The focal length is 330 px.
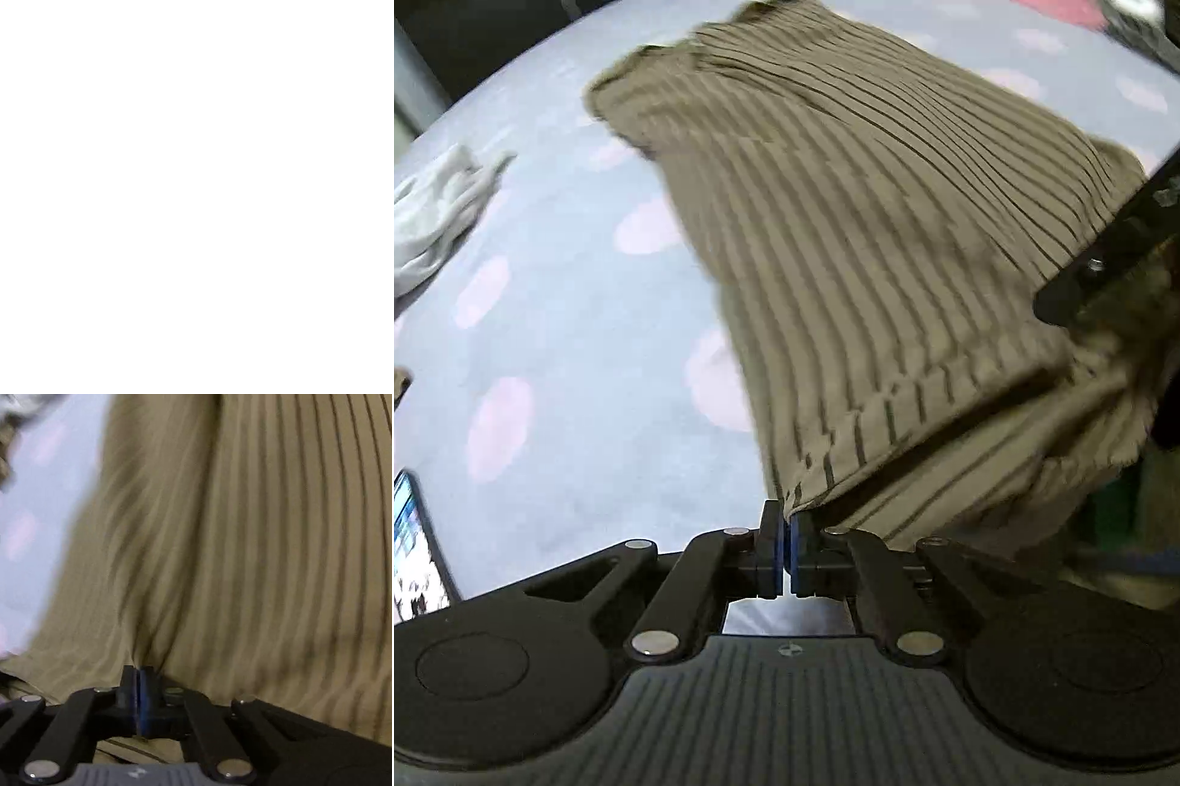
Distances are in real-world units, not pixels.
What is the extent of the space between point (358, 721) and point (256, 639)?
0.064 meters

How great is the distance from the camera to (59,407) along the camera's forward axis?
1.423 ft

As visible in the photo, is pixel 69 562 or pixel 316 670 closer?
pixel 316 670

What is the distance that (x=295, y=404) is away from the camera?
171 millimetres

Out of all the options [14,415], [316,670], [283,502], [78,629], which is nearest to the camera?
[316,670]

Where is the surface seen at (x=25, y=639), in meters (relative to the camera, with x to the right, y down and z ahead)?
(-0.171, 0.051, 0.297)

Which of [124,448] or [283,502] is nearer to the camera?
[283,502]

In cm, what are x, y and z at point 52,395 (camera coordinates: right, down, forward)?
(-22.7, -33.4, 44.6)

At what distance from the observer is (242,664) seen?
158 millimetres

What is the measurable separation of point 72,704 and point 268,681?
97 mm

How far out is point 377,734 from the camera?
0.377 ft

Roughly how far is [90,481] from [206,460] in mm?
161

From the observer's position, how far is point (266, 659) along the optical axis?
152 millimetres

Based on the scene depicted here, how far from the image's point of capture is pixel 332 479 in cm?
15.4

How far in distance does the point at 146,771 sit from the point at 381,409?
0.200 metres

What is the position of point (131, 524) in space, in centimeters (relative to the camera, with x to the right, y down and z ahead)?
(-4.2, -4.3, 21.0)

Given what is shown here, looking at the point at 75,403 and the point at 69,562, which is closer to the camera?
the point at 69,562

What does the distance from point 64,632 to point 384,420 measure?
0.255 meters

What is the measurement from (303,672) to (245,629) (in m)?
0.037

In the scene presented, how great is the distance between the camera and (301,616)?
0.149 m

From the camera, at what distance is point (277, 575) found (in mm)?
160

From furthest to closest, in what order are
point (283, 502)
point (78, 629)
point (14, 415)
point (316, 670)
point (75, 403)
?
point (14, 415) → point (75, 403) → point (78, 629) → point (283, 502) → point (316, 670)

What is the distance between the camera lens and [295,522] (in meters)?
0.161
